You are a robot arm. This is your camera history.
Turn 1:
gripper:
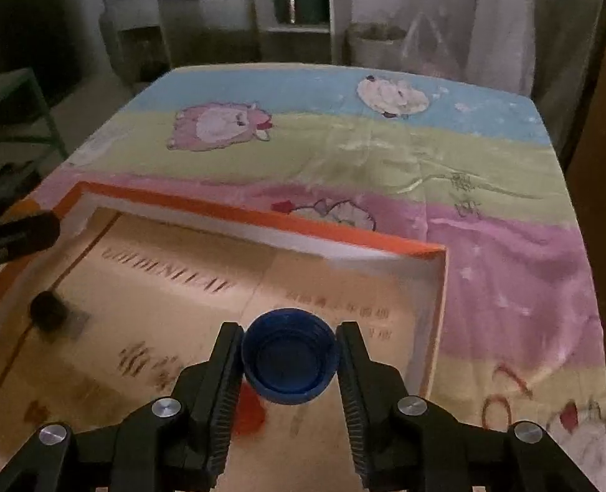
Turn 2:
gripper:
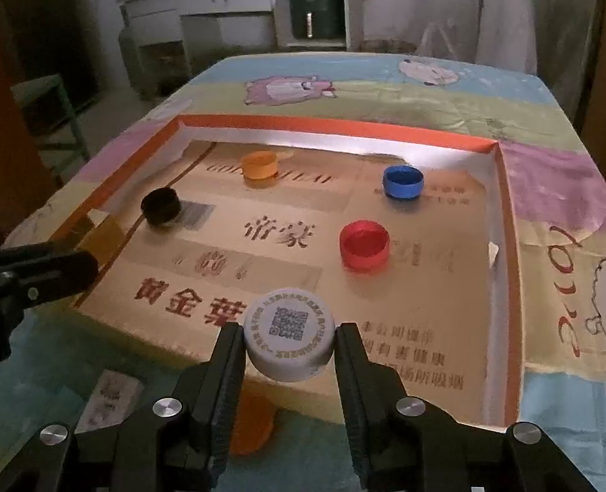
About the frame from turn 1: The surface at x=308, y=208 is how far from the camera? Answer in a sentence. The camera is 295mm from the surface at x=308, y=208.
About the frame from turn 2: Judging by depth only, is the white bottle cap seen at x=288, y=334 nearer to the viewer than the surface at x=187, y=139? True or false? True
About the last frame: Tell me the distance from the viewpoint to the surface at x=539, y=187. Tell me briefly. 281mm, roughly.
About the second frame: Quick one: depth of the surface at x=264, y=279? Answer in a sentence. The surface at x=264, y=279 sits about 232mm away.
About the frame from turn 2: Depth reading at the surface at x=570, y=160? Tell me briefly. About 308mm.
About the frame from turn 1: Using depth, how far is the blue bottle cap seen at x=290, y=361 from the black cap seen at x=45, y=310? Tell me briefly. 203mm or so.
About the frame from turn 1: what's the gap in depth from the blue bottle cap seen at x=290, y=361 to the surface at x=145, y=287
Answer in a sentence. The gap is 132mm.
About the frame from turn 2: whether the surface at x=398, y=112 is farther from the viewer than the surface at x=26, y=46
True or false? False
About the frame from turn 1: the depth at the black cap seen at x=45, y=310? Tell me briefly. Depth: 222mm.
